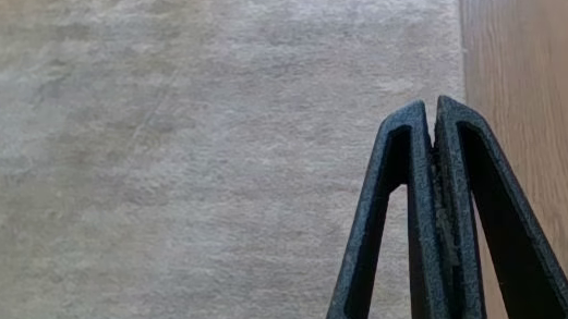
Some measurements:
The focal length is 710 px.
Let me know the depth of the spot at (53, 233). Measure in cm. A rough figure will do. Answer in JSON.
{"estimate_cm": 95}
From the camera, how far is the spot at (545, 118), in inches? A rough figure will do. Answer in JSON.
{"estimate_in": 39}
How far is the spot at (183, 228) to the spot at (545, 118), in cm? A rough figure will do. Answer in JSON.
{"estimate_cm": 53}
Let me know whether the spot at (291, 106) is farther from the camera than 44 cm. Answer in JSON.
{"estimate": true}
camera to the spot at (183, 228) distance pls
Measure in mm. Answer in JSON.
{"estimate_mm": 930}
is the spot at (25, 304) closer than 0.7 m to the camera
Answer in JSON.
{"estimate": false}
